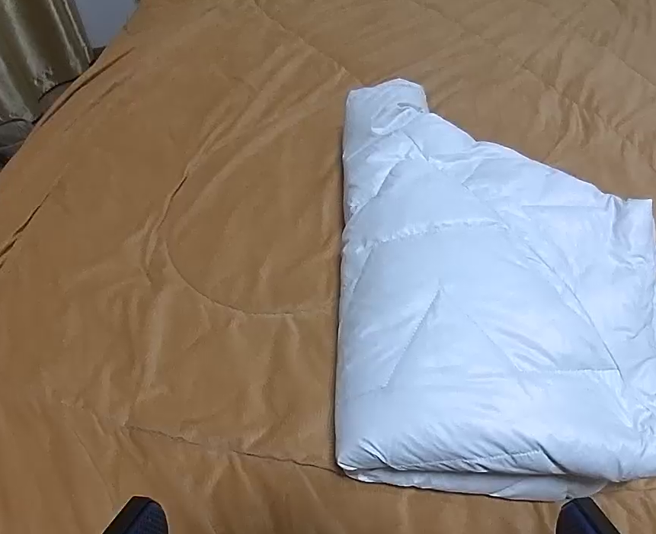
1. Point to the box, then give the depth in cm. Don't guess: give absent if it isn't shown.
absent
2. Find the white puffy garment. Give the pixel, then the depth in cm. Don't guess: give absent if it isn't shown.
x=492, y=309, 34 cm
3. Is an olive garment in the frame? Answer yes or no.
no
